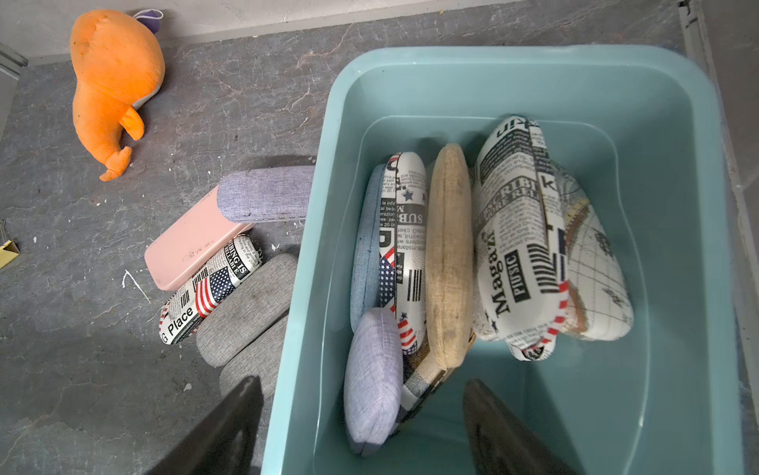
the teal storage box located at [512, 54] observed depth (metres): 0.173
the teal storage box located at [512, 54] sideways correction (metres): right 0.094
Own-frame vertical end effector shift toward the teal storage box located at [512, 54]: up
